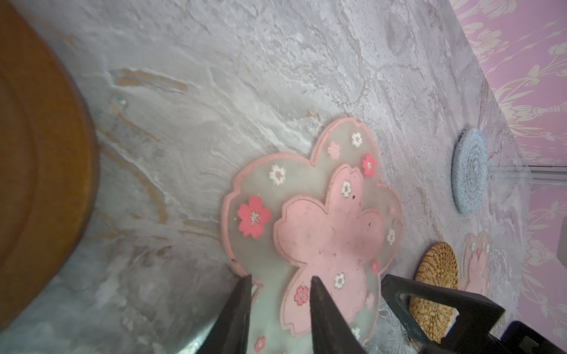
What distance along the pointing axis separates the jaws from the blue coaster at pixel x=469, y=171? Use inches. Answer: About 6.2 in.
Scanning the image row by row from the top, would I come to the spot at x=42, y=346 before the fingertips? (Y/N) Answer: N.
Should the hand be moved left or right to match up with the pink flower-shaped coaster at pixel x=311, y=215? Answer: Right for the pink flower-shaped coaster at pixel x=311, y=215.
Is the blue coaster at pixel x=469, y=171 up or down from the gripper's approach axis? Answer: In the end effector's frame, pointing straight at the blue coaster at pixel x=469, y=171 requires the gripper to move down.
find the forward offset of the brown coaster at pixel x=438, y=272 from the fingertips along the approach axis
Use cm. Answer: About 8.0 cm, forward only.
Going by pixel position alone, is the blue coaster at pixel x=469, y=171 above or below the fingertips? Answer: In the camera image, the blue coaster at pixel x=469, y=171 is above the fingertips.
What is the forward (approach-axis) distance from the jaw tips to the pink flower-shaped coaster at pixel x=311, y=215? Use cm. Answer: Estimated 3.1 cm.
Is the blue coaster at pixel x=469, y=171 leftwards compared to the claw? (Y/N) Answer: N.
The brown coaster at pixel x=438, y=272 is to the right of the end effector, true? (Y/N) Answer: Y.
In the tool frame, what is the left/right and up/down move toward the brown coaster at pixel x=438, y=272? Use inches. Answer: It's 6.6 in to the right and 3.6 in down.
